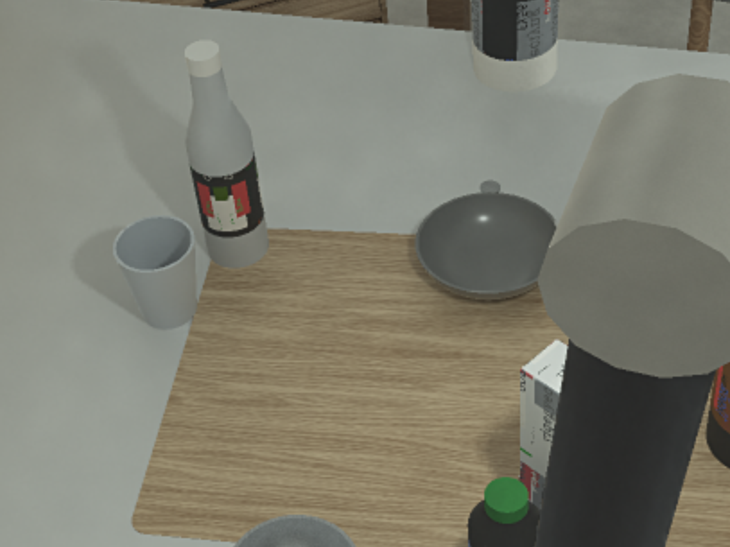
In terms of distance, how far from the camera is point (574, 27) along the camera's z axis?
8.634ft

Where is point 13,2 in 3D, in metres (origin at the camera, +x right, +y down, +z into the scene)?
(-0.429, -0.331, 1.694)

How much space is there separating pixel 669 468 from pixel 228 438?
65.7cm

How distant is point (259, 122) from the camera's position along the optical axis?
1.490m

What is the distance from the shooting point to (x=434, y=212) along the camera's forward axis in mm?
1317

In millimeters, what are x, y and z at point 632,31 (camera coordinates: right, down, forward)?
(486, -442, 2610)

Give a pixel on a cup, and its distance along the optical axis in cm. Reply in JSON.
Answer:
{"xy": [164, 287], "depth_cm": 123.5}

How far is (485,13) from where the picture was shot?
56.69 inches

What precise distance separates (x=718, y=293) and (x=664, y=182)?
40 millimetres

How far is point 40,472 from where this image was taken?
117.6 centimetres

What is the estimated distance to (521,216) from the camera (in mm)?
1325

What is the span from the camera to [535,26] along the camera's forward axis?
1439mm

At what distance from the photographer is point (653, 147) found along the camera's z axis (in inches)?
19.12
